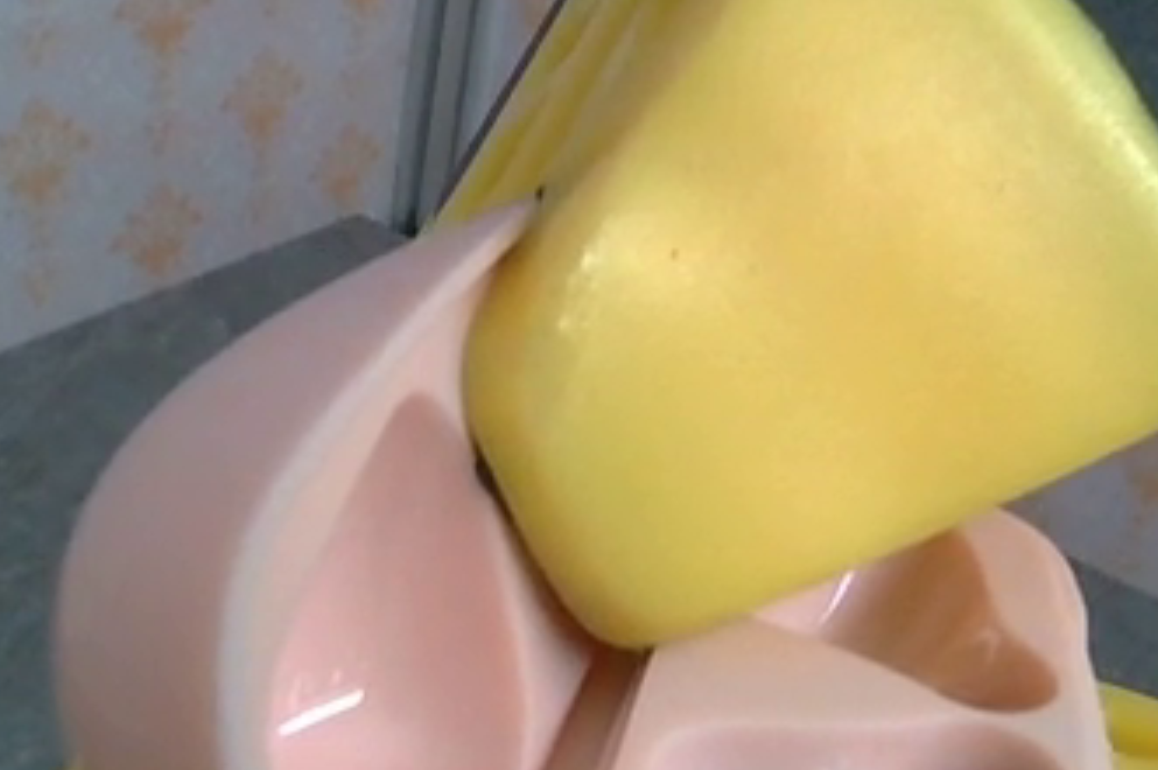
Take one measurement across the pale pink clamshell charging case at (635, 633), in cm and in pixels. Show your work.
Actual span ≈ 4.5 cm
Edges: (57, 633), (1082, 633)
Span in pixels = 1082 − 57 = 1025 px
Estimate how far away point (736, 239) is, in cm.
6.2
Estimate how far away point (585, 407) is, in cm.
6.1
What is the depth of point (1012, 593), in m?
0.068
